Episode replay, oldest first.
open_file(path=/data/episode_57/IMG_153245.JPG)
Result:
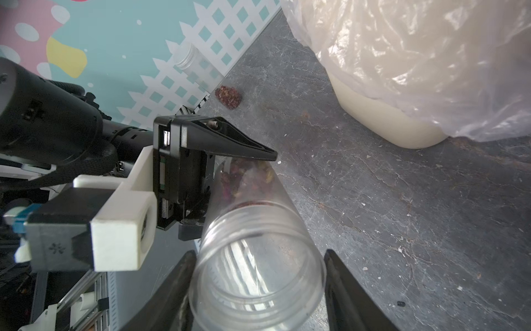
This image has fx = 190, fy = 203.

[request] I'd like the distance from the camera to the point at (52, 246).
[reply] 0.083 metres.
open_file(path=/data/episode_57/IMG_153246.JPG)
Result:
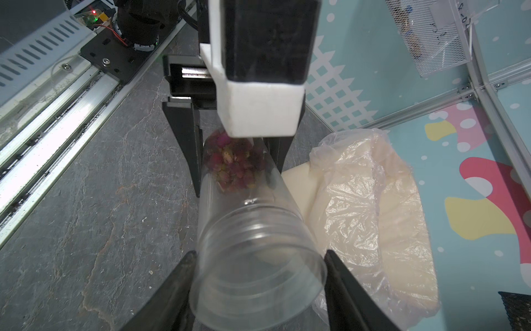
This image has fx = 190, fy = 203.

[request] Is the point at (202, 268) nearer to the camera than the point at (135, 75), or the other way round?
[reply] The point at (202, 268).
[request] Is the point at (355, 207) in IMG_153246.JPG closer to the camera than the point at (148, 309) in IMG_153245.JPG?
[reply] No.
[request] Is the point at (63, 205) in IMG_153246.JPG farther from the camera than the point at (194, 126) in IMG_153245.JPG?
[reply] Yes.
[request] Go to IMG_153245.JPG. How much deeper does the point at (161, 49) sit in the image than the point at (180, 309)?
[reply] 0.443 metres.
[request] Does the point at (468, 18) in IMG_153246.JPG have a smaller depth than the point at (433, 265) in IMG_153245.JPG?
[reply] No.
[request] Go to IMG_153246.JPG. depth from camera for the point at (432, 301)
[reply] 0.265 metres.
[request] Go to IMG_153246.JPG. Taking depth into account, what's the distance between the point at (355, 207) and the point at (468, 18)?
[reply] 0.517 metres.
